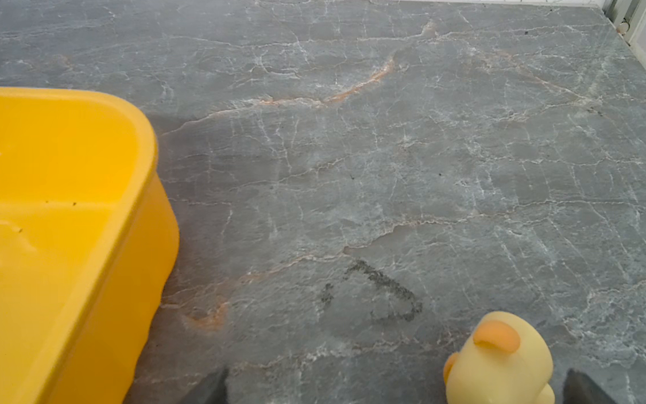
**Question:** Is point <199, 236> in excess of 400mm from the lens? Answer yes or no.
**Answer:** No.

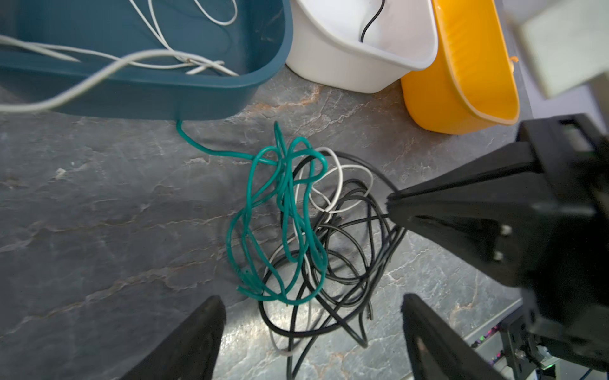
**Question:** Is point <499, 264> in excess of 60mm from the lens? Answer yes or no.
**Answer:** Yes.

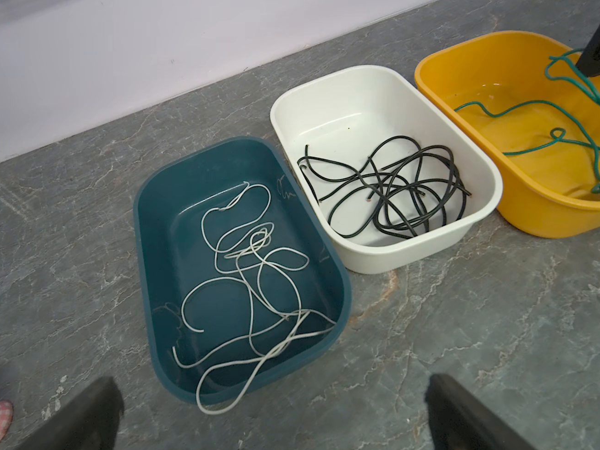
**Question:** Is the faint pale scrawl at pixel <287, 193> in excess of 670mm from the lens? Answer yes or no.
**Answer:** No.

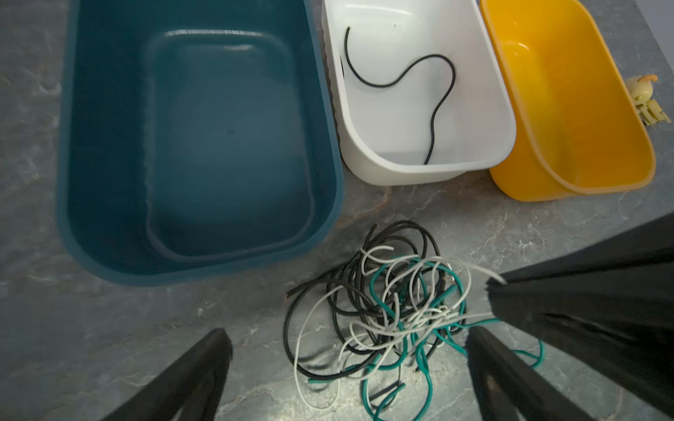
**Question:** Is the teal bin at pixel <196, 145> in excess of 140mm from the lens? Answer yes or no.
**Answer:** Yes.

